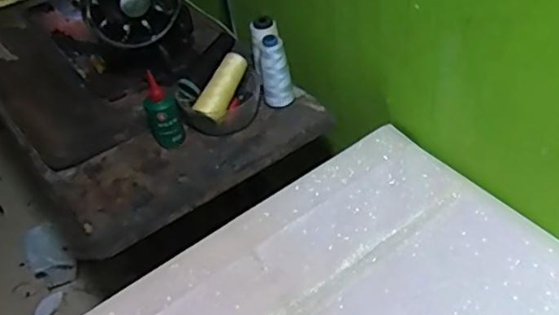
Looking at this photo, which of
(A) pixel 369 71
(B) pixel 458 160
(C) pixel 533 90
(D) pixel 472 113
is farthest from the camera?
(A) pixel 369 71

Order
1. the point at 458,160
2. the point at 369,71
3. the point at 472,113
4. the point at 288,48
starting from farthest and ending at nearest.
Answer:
the point at 288,48 > the point at 369,71 > the point at 458,160 > the point at 472,113

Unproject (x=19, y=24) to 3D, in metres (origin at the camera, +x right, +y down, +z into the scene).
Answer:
(-0.454, -0.237, 1.101)

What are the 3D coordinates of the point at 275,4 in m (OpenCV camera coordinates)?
(-0.004, -0.234, 0.891)

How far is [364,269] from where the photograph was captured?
0.669 metres

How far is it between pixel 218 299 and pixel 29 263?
1100mm

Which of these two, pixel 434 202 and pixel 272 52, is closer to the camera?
pixel 434 202

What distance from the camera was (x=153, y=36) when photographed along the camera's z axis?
2.890 feet

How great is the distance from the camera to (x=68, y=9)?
3.638 feet

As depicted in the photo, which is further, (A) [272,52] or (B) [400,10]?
(A) [272,52]

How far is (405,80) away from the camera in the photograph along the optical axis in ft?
2.464

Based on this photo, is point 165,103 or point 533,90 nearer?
point 533,90

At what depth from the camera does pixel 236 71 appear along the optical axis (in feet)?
2.815

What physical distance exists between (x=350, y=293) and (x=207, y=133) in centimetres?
32.9

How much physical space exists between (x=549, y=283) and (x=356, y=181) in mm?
272

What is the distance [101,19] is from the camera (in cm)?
82.8

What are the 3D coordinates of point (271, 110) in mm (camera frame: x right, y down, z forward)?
(-9, -72, 895)

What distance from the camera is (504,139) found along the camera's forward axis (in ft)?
2.095

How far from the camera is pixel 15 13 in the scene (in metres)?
1.144

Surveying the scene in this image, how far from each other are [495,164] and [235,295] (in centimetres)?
34.6

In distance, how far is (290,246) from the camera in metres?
0.699

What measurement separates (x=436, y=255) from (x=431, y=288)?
4.6cm

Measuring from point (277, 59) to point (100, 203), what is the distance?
1.023 feet
